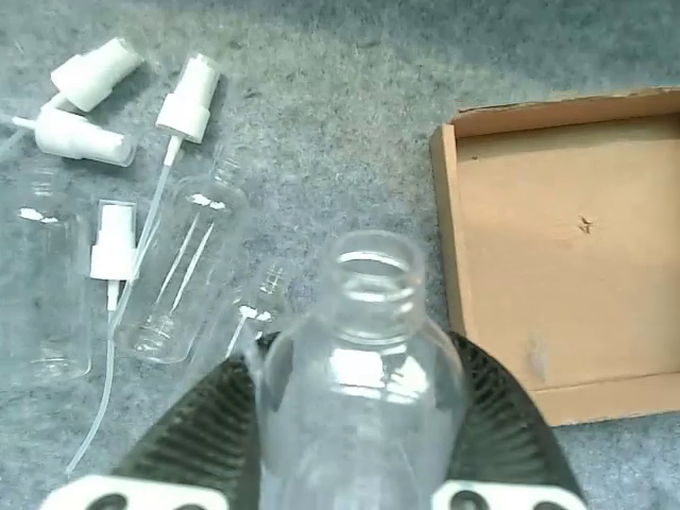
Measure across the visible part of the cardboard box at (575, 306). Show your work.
Actual size ≈ 15.4 cm
Opposite edges: (552, 101), (589, 421)
Apparent size = √((589 - 552)² + (421 - 101)²) = 322 px
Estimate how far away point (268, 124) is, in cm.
25.7
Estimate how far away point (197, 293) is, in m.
0.26
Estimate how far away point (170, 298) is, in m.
0.26
